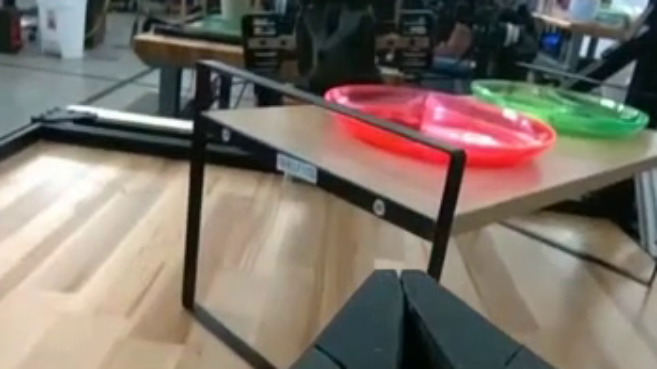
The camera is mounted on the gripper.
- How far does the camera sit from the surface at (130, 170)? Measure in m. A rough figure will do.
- 0.71 m
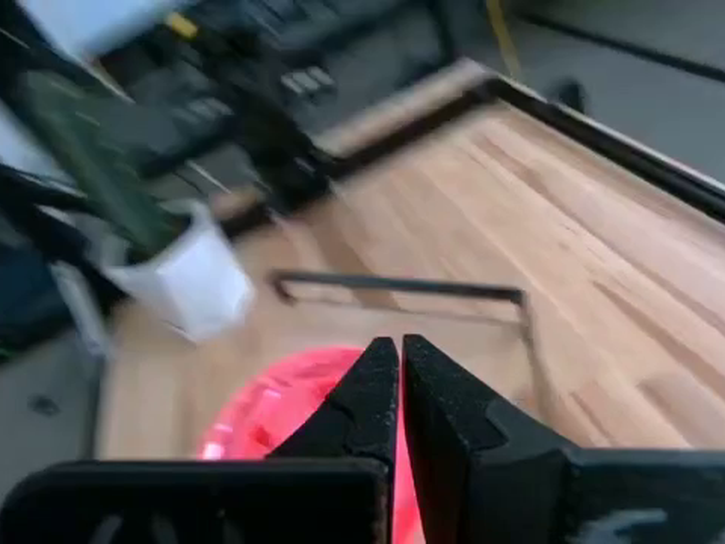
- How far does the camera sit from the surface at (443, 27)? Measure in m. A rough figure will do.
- 2.82 m
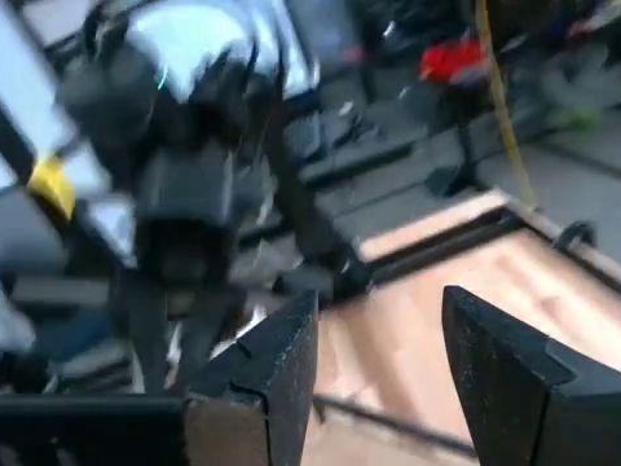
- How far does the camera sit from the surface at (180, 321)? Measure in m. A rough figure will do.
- 0.24 m
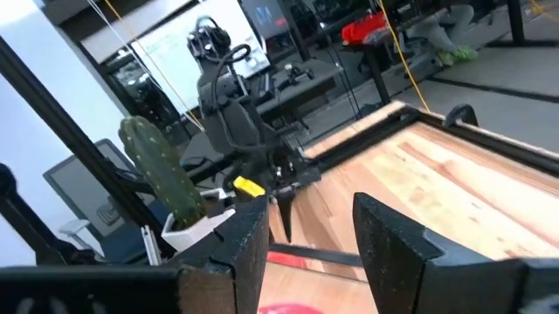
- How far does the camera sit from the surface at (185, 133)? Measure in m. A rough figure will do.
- 3.51 m
